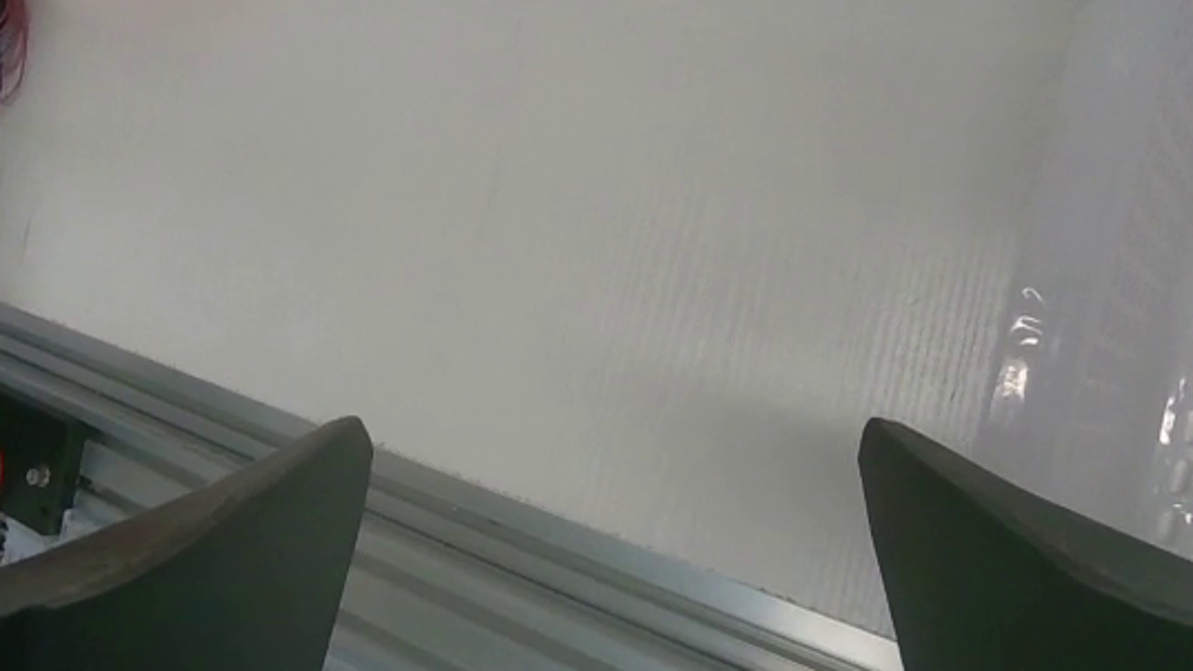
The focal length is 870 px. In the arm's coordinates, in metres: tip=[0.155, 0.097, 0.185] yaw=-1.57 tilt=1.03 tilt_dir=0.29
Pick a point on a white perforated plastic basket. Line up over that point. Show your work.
White perforated plastic basket: pixel (1158, 392)
Where the gripper would land: (843, 415)
Gap right in the picture ≈ 0.098 m
Gap up in the picture ≈ 0.007 m
Picture right, in the arm's axes = (cos(yaw), sin(yaw)) = (cos(-1.57), sin(-1.57)) = (0.001, -1.000)
Picture up, in the arm's axes = (-sin(yaw), cos(yaw)) = (1.000, 0.001)
Move = gap right × picture right + gap up × picture up = 0.098 × (0.001, -1.000) + 0.007 × (1.000, 0.001) = (0.007, -0.098) m
Target = tip + move = (0.155, 0.097) + (0.007, -0.098) = (0.162, -0.001) m
Length of the move = √(0.007² + (-0.098)²) = 0.098 m
Already lined up (within 0.02 m)? 0.098 ≥ 0.02, so no
